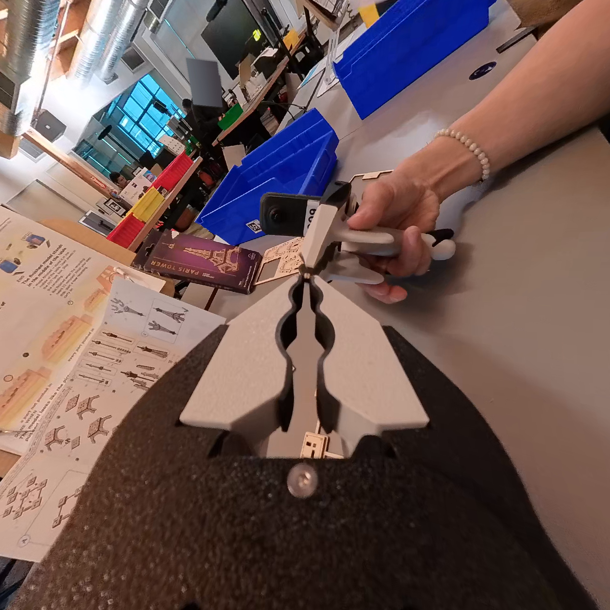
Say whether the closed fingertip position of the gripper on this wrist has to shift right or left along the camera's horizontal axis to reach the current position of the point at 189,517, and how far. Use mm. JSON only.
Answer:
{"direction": "left", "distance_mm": 20}

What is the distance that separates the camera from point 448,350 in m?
0.213

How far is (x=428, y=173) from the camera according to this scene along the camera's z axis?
251 mm

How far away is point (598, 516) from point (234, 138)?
12.686 ft

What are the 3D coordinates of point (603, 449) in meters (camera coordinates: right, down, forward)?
(0.162, 0.078, 0.139)

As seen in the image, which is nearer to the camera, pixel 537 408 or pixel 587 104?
pixel 537 408

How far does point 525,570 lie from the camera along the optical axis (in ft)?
0.131

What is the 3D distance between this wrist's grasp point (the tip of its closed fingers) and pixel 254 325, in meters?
0.063

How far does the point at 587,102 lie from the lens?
225 millimetres

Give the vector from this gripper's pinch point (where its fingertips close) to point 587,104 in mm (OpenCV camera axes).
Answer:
(249, -163, 73)

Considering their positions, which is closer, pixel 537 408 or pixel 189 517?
pixel 189 517

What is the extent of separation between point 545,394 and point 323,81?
1.339 m

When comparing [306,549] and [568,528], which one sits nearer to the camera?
[306,549]

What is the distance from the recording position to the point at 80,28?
455.7 centimetres

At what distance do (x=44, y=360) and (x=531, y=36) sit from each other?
0.848 metres

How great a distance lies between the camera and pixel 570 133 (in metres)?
0.247

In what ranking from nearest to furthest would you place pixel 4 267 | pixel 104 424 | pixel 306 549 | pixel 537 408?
1. pixel 306 549
2. pixel 537 408
3. pixel 104 424
4. pixel 4 267

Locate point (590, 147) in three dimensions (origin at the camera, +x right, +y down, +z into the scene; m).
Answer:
(0.260, -0.144, 0.233)

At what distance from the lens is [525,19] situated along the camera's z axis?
1.363 ft

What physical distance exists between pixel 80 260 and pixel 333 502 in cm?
53.7

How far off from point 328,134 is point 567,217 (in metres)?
0.443

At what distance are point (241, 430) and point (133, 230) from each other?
80.61 inches

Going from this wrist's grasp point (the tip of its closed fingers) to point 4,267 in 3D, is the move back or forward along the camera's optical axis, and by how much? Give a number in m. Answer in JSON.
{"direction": "forward", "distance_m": 0.225}

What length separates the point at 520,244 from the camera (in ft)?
0.736

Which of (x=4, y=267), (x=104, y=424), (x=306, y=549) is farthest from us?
(x=4, y=267)

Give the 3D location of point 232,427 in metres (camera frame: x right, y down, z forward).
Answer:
(-0.018, 0.030, 0.063)

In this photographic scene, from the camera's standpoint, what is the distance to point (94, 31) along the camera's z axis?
4385mm
